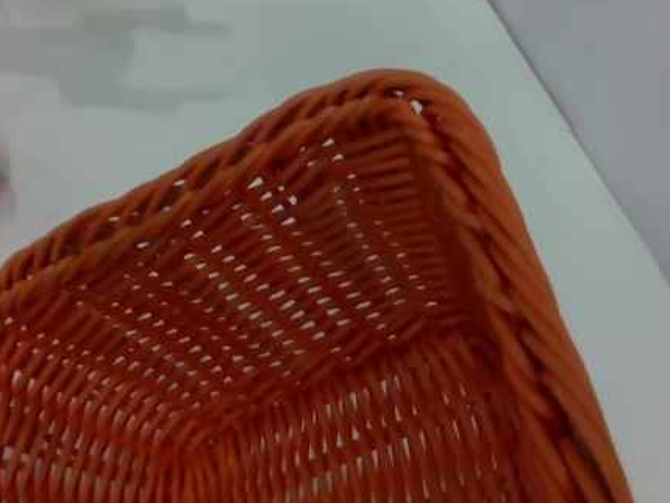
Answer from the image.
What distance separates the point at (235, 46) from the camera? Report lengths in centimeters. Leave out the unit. 59.0
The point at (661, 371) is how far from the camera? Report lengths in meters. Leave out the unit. 0.446
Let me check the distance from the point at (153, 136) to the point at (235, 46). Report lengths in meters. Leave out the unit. 0.102
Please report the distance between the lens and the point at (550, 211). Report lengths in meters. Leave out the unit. 0.515
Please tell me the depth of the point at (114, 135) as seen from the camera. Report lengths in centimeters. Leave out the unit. 51.9
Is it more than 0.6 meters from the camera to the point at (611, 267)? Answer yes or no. No.
